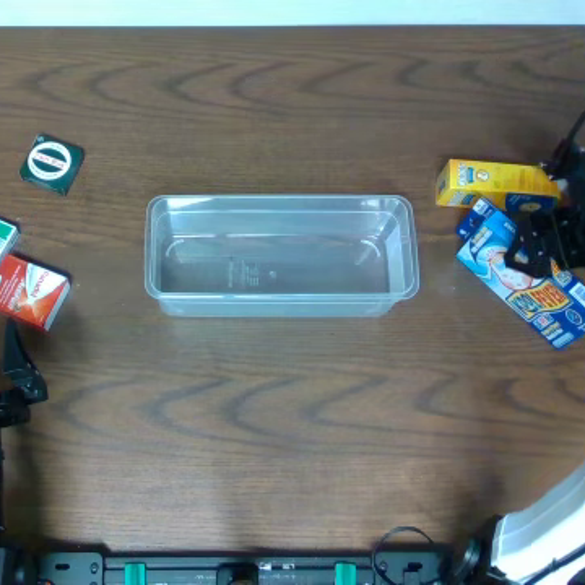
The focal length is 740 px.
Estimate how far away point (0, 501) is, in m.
0.67
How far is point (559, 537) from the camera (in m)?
0.59
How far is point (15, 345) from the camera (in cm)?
71.9
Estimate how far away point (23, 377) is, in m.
0.71
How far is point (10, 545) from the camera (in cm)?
70.1
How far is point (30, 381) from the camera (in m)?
0.71
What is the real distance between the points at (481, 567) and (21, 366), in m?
0.47
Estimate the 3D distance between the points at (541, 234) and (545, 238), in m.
0.005
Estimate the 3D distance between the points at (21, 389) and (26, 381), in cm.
1.1
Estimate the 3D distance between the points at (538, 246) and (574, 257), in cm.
3.5
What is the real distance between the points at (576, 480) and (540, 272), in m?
0.26
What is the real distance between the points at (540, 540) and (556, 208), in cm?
33.3
